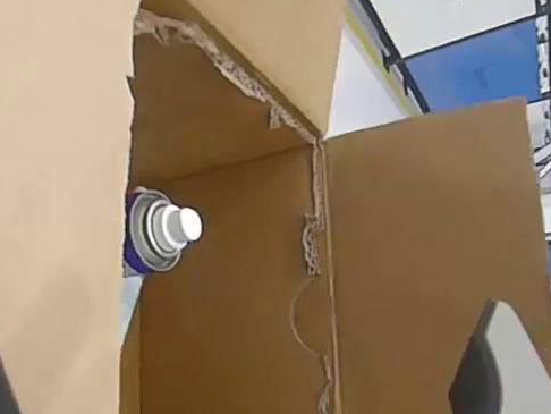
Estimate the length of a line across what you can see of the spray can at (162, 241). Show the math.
Real span ≈ 4.1 cm
Opposite edges: (161, 273), (164, 194)
Span in pixels = √((164 − 161)² + (273 − 194)²) = 79 px
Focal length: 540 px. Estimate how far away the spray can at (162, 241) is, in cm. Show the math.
Depth = focal length × real span / span in pixels = 540 × 4.1 / 79 = 28.0 cm
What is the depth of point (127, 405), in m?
0.396
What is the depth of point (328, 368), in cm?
34.0
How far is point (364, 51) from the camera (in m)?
3.375
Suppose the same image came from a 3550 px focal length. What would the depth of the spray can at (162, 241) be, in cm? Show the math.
Depth = focal length × real span / span in pixels = 3550 × 4.1 / 79 = 184.2 cm
